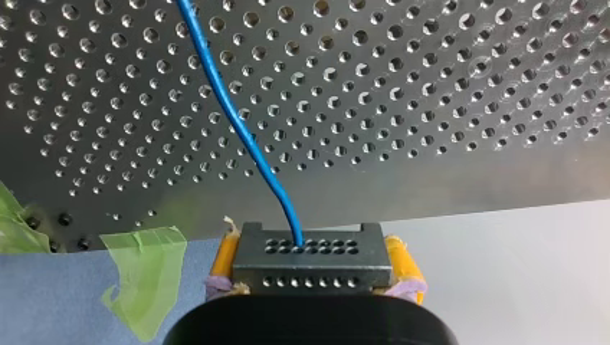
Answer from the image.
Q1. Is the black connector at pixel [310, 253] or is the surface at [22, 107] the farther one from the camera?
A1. the surface at [22, 107]

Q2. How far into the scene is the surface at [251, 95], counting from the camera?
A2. about 279 mm

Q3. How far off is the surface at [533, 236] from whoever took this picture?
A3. about 485 mm

